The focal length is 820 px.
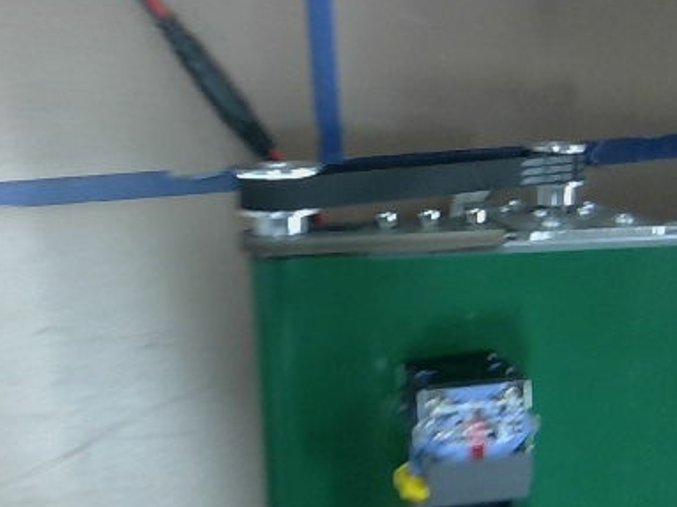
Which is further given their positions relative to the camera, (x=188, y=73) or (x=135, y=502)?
(x=135, y=502)

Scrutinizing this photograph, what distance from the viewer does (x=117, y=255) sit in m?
0.317

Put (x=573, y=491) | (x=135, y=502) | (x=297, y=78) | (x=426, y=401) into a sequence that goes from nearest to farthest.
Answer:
1. (x=426, y=401)
2. (x=573, y=491)
3. (x=297, y=78)
4. (x=135, y=502)

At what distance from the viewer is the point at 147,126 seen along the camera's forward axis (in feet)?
1.009

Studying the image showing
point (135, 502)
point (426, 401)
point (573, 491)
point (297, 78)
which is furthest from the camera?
point (135, 502)

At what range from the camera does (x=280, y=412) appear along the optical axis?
0.266 metres

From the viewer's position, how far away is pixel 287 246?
251mm

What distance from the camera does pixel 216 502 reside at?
34.8 cm

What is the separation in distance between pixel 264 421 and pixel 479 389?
0.233 ft

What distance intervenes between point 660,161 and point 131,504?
26.1 cm

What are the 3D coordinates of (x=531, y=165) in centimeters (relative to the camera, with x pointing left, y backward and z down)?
(-6.5, -28.3, -3.0)

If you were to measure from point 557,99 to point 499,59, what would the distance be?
1.14 inches

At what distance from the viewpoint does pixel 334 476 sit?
0.274 metres

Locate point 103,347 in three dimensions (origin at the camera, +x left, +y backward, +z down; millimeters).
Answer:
(95, -325, 38)

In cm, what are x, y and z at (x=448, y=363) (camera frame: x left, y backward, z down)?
(-3.5, -26.6, 3.5)

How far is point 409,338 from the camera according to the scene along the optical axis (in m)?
0.266

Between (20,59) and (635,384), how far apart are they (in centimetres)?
24.6

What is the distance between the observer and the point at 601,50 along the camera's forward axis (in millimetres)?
326

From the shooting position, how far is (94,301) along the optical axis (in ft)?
1.050

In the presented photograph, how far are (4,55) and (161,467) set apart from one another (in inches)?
6.92

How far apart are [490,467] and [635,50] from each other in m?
0.175

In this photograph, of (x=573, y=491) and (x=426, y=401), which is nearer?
(x=426, y=401)
